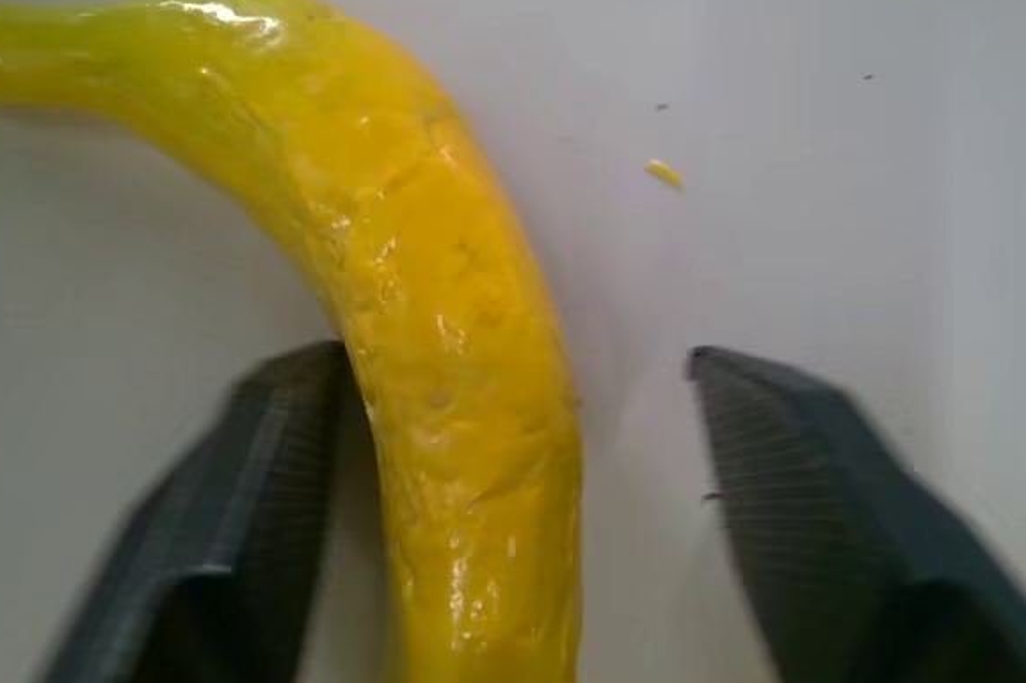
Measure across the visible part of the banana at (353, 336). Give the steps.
True size ≈ 9.5 cm
Edges: (129, 2), (575, 667)
Size in the image = sqrt((575 - 129)^2 + (667 - 2)^2) = 801 px
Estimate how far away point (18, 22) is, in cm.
9.2
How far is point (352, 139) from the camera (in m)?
0.08
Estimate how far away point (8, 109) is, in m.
0.10
